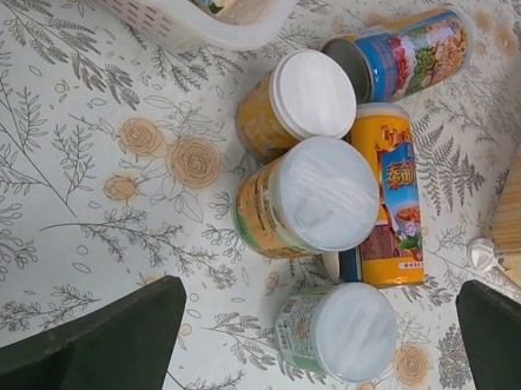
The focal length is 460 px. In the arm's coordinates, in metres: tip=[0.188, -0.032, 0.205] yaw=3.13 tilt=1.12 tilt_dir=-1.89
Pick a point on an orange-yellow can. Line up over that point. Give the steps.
Orange-yellow can: pixel (388, 259)
Going straight down, the gripper lands at: (168, 299)
Offset right in the picture ~ 0.145 m
Offset up in the picture ~ 0.030 m
Picture right, in the arm's axes = (cos(yaw), sin(yaw)) = (cos(3.13), sin(3.13)) = (-1.000, 0.012)
Picture up, in the arm's axes = (-sin(yaw), cos(yaw)) = (-0.012, -1.000)
Move = offset right * picture right + offset up * picture up = 0.145 * (-1.000, 0.012) + 0.030 * (-0.012, -1.000) = (-0.145, -0.028) m
Target = tip + move = (0.188, -0.032) + (-0.145, -0.028) = (0.043, -0.060) m
Length of the move = sqrt((-0.145)**2 + (-0.028)**2) = 0.148 m
Lined up before the move (within 0.02 m)? 0.148 >= 0.02, so no
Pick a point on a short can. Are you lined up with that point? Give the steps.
Short can: pixel (336, 330)
Going straight down, the gripper lands at: (168, 299)
Offset right in the picture ~ 0.092 m
Offset up in the picture ~ -0.020 m
Picture right, in the arm's axes = (cos(yaw), sin(yaw)) = (cos(3.13), sin(3.13)) = (-1.000, 0.012)
Picture up, in the arm's axes = (-sin(yaw), cos(yaw)) = (-0.012, -1.000)
Move = offset right * picture right + offset up * picture up = 0.092 * (-1.000, 0.012) + (-0.020) * (-0.012, -1.000) = (-0.092, 0.021) m
Target = tip + move = (0.188, -0.032) + (-0.092, 0.021) = (0.096, -0.011) m
Length of the move = sqrt((-0.092)**2 + 0.021**2) = 0.094 m
Lined up (within 0.02 m)? 0.094 >= 0.02, so no
